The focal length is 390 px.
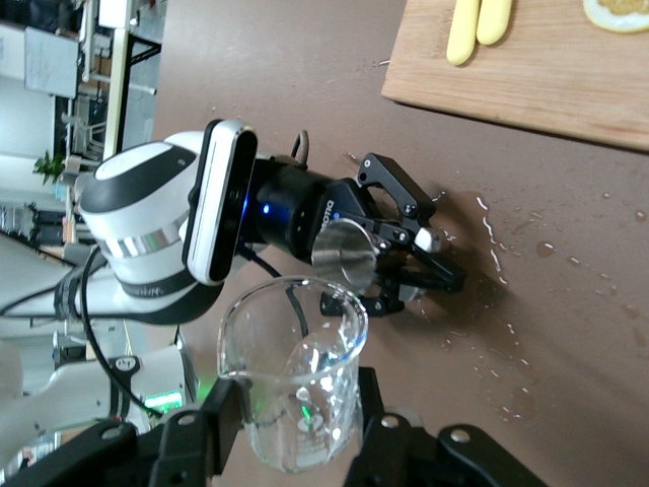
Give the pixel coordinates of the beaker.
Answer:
[292,370]

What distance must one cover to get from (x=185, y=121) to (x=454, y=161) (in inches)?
31.97

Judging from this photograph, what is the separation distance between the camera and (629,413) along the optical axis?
0.21 metres

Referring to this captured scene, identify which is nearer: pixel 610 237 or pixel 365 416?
pixel 365 416

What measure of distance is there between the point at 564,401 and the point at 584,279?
76mm

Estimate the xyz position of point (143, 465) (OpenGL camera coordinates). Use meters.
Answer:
(-0.049, -0.059, -0.105)

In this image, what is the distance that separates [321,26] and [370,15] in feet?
0.31

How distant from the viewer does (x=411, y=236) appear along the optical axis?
0.715 feet

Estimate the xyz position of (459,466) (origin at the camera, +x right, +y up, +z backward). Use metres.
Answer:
(0.034, -0.056, -0.098)

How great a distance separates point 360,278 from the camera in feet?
0.76

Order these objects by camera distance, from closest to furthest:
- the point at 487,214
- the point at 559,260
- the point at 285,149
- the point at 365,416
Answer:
the point at 365,416 < the point at 559,260 < the point at 487,214 < the point at 285,149

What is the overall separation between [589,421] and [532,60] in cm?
22.2

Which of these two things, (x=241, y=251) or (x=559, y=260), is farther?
(x=241, y=251)

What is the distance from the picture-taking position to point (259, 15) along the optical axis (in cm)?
62.5

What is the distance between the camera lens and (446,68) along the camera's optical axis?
0.30 meters

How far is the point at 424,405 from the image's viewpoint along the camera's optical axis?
32.8 cm

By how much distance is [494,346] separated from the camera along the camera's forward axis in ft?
0.91

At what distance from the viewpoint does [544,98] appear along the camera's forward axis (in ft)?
0.79
